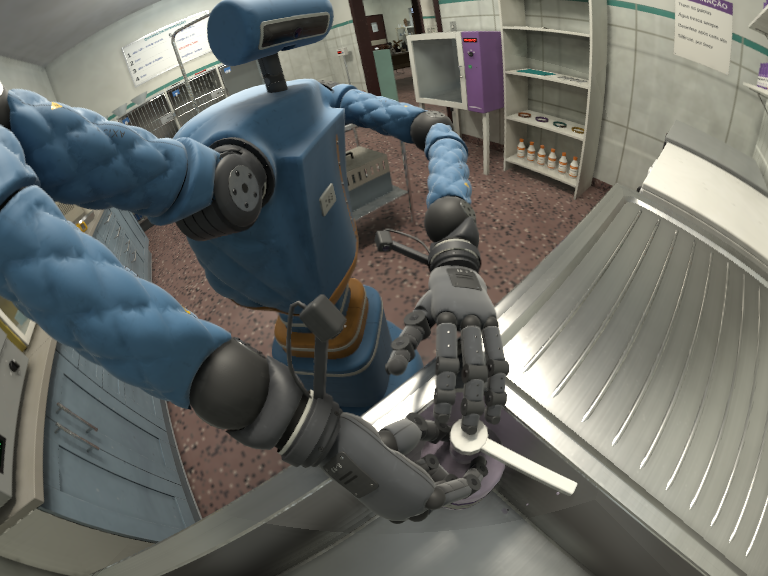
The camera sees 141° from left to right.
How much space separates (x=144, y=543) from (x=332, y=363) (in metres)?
0.872

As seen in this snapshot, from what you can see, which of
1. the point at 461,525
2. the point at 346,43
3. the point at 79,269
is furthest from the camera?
the point at 346,43

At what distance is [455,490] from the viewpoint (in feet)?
0.674

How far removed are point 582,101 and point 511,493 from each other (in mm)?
2575

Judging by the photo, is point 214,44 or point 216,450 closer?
point 214,44

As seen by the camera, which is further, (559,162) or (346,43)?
(346,43)

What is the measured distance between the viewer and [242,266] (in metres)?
0.532

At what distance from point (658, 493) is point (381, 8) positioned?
12477mm

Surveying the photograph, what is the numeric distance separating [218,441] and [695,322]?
1.658m

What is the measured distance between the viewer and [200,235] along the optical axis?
35.2 cm

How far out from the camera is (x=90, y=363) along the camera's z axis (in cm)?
80.6

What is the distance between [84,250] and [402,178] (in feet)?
8.707

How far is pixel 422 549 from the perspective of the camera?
39.3 centimetres

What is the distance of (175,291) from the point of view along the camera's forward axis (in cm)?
206.0

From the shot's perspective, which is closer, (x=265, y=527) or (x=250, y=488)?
(x=265, y=527)

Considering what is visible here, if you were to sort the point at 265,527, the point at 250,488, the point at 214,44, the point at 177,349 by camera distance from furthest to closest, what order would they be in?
the point at 250,488 > the point at 214,44 > the point at 265,527 > the point at 177,349

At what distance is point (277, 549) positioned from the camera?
0.298 meters

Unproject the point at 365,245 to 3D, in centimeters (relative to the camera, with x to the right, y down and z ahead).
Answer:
(-11.9, -27.4, 200.0)

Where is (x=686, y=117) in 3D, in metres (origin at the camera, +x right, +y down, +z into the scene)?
(1.986, -1.119, 1.132)

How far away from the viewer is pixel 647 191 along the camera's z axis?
62.4 cm

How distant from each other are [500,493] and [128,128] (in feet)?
2.314

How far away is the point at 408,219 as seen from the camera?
2127 mm

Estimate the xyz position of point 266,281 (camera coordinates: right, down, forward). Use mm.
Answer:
(-217, -12, 551)
